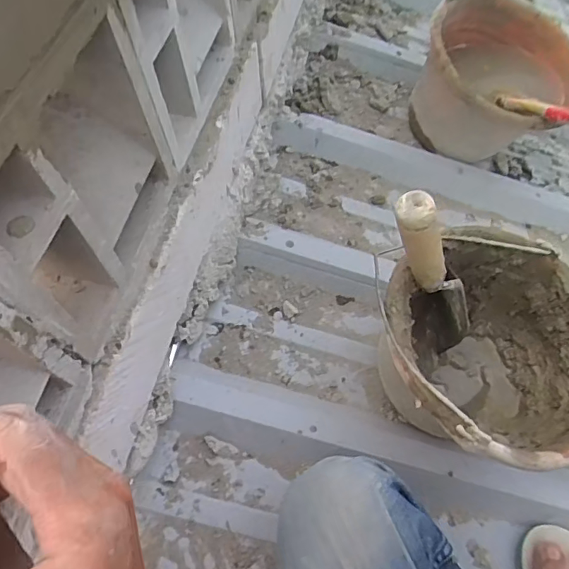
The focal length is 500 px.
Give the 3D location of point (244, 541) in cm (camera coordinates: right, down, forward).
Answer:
(-4.1, 26.3, 52.0)

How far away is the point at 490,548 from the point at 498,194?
504 millimetres

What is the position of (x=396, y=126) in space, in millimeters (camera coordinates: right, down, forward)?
(183, -258, 814)

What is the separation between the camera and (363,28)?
88.8cm

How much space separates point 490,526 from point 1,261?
0.56 meters

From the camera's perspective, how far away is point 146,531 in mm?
511

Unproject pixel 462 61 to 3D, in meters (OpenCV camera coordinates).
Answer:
(0.289, -0.364, 0.806)

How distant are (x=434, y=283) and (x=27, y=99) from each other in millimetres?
362

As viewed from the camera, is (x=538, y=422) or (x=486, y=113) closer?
(x=538, y=422)

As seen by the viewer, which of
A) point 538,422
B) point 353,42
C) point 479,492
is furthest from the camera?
point 353,42

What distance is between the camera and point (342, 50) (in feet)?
2.80

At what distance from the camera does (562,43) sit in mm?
709

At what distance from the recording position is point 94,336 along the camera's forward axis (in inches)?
15.85

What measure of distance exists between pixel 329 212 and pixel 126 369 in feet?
1.26

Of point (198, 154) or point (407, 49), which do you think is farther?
point (407, 49)

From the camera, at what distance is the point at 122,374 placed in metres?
0.44

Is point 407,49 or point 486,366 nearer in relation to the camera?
point 486,366

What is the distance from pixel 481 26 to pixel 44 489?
0.85m

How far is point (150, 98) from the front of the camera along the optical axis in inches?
16.30

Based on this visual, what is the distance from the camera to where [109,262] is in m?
0.40

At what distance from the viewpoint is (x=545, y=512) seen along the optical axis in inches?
22.59

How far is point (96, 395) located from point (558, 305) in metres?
0.47

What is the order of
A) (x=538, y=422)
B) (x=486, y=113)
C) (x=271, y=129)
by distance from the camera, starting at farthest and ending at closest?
(x=271, y=129)
(x=486, y=113)
(x=538, y=422)
